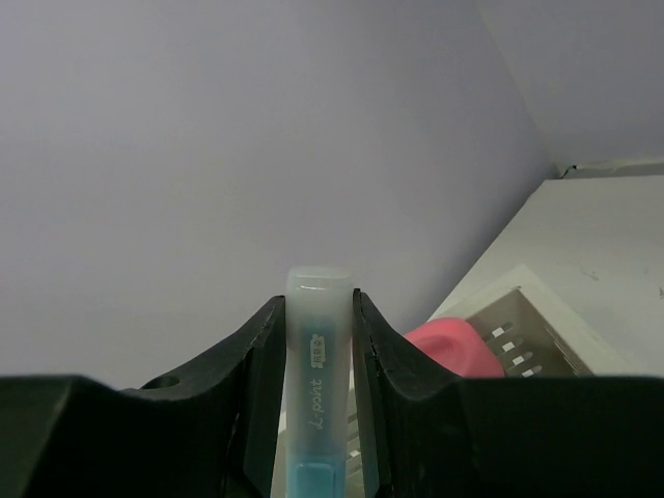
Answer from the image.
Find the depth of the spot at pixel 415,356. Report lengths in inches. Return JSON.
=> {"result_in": 3.5}
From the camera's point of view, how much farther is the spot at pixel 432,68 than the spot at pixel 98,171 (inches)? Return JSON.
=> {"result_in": 4.7}
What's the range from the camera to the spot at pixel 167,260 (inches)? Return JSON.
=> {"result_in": 13.4}
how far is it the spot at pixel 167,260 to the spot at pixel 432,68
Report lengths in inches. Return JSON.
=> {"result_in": 13.0}
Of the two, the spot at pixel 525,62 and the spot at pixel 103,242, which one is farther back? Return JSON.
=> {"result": "spot at pixel 525,62"}
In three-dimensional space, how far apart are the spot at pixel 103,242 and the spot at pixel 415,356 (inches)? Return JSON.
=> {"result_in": 12.0}
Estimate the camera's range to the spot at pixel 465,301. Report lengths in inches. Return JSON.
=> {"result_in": 8.6}
